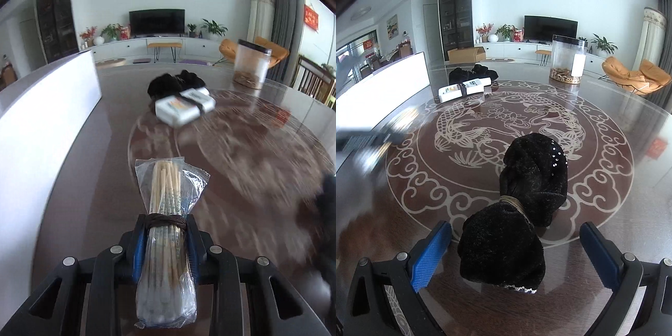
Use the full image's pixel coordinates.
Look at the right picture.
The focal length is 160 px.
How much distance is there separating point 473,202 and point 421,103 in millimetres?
265

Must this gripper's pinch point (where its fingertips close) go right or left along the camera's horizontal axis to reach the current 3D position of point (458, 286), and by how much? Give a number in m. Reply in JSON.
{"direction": "left", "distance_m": 0.043}

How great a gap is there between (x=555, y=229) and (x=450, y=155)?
0.421 ft

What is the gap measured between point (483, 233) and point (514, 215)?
0.02 m

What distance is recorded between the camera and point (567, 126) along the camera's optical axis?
0.635 feet

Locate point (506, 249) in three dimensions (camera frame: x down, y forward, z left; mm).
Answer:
(41, 73, -1)

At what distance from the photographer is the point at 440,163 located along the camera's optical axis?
160 millimetres

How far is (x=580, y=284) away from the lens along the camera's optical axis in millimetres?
79

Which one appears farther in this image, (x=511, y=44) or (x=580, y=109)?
(x=511, y=44)

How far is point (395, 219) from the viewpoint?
0.12m

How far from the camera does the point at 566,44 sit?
0.25m

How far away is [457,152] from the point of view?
0.17 m

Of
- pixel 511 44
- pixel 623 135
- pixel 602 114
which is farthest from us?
pixel 511 44

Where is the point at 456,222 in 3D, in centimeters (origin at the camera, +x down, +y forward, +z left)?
(4.3, 11.7, 3.8)

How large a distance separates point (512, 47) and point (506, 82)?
266.3cm

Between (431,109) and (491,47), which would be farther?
(491,47)

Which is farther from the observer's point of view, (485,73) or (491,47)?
(491,47)

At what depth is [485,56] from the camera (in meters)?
2.40

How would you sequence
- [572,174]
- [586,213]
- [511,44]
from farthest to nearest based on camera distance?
[511,44]
[572,174]
[586,213]

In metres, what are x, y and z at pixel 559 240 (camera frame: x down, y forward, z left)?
(0.053, 0.103, -0.040)

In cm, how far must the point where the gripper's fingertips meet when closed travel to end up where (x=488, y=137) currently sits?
10.1

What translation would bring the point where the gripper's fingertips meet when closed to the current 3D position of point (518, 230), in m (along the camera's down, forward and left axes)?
(-0.011, -0.048, 0.002)

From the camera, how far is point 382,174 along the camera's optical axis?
0.16 metres

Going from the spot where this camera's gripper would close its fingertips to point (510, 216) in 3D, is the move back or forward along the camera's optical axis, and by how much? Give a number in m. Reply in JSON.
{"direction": "back", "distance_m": 0.043}

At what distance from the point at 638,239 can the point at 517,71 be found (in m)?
0.44

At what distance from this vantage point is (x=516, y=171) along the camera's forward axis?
0.341ft

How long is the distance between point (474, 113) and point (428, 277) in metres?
0.21
